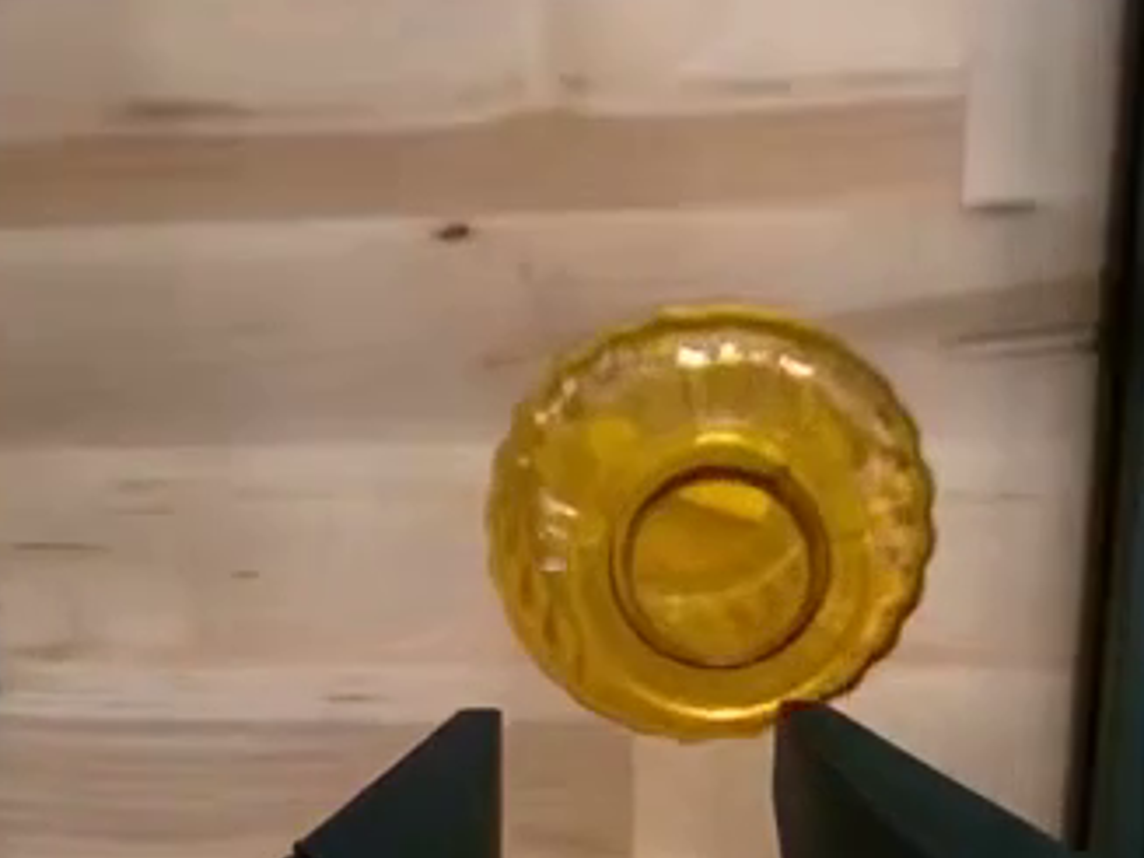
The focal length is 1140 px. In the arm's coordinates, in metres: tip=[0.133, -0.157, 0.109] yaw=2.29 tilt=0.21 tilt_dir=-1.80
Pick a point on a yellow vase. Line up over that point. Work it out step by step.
Yellow vase: at (708, 502)
Where the gripper would land: (650, 666)
Gap right in the picture ≈ 0.006 m
Gap up in the picture ≈ 0.020 m
Picture right, in the arm's axes = (cos(yaw), sin(yaw)) = (cos(2.29), sin(2.29)) = (-0.659, 0.752)
Picture up, in the arm's axes = (-sin(yaw), cos(yaw)) = (-0.752, -0.659)
Move = gap right × picture right + gap up × picture up = 0.006 × (-0.659, 0.752) + 0.020 × (-0.752, -0.659) = (-0.019, -0.009) m
Goal = tip + move = (0.133, -0.157) + (-0.019, -0.009) = (0.114, -0.166) m
Length of the move = √((-0.019)² + (-0.009)²) = 0.021 m
Already lined up (within 0.02 m)? 0.021 ≥ 0.02, so no
